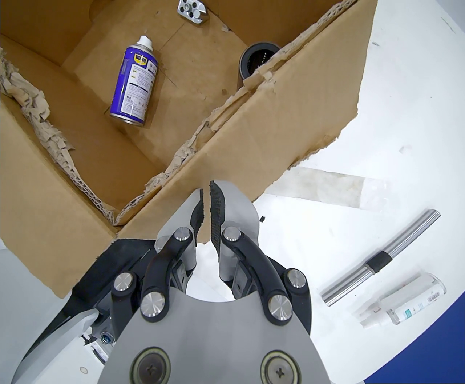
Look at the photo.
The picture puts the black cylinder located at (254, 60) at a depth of seven inches.
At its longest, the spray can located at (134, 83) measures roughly five inches.
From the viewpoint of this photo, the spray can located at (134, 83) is nine inches away.
